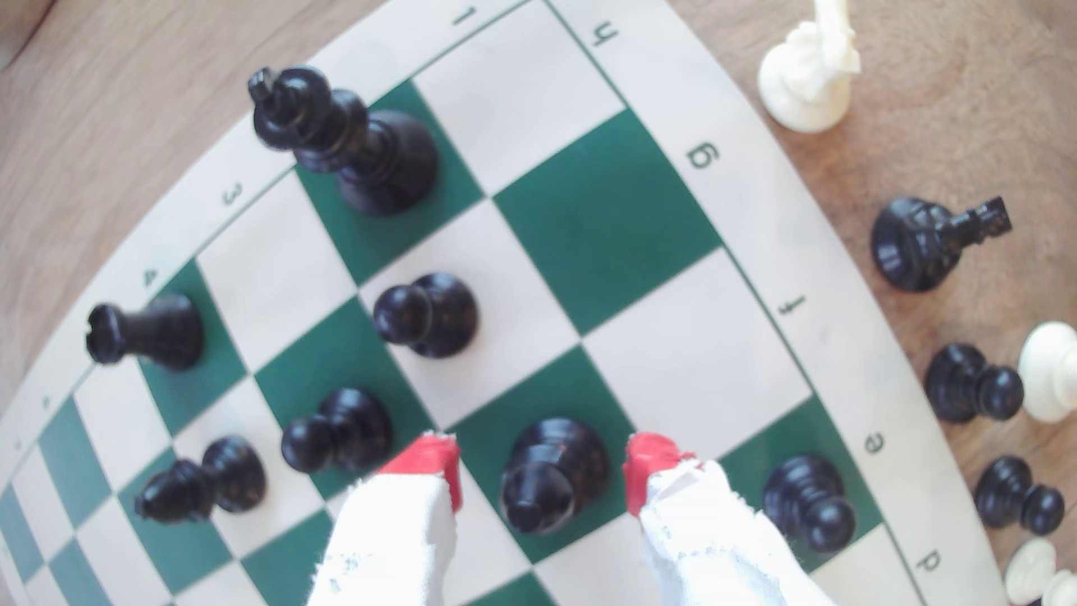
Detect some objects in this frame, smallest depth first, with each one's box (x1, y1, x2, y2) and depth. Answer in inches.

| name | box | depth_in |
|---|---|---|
| black chess pawn | [871, 198, 1012, 292] | 4.8 |
| black chess pawn | [500, 418, 610, 534] | 4.8 |
| white chess piece | [1018, 322, 1077, 423] | 5.0 |
| white chess piece | [758, 0, 861, 133] | 5.0 |
| black chess pawn | [974, 456, 1065, 536] | 5.0 |
| black chess pawn | [763, 455, 857, 554] | 5.1 |
| black chess pawn | [925, 343, 1024, 423] | 5.1 |
| black chess pawn | [248, 66, 438, 216] | 5.5 |
| black chess pawn | [373, 272, 478, 358] | 5.5 |
| black chess pawn | [281, 388, 392, 473] | 5.6 |
| black chess pawn | [86, 293, 204, 371] | 5.8 |
| green and white chessboard | [0, 0, 1005, 606] | 5.8 |
| black chess pawn | [134, 436, 266, 524] | 5.8 |

